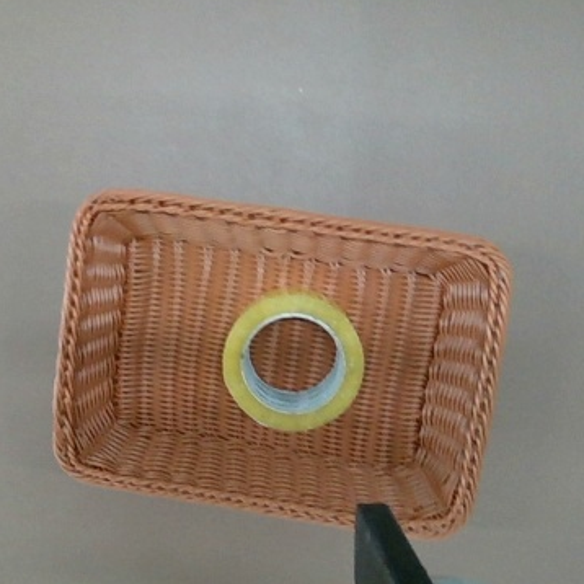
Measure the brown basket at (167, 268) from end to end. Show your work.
Real span ≈ 34.0 cm
Opposite edges: (63, 329), (494, 393)
Span in the image = √((494 − 63)² + (393 − 329)²) = 436 px
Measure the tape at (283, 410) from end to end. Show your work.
Real span ≈ 10.9 cm
Opposite edges: (224, 361), (362, 361)
Span in the image = 362 − 224 = 138 px
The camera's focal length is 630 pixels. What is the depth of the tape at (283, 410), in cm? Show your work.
Distance = focal length × real span ÷ span in the image = 630 × 10.9 ÷ 138 = 49.8 cm
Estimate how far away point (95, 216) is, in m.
0.498
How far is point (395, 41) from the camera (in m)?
0.522
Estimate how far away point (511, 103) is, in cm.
51.8
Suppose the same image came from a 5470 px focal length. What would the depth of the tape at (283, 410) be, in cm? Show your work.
Distance = focal length × real span ÷ span in the image = 5470 × 10.9 ÷ 138 = 432.1 cm
